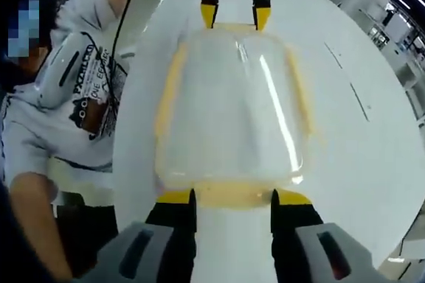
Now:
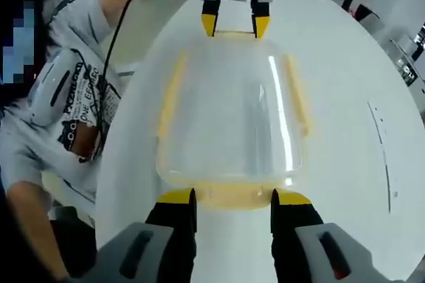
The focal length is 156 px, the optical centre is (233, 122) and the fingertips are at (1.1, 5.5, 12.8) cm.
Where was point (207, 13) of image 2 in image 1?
[206, 4]
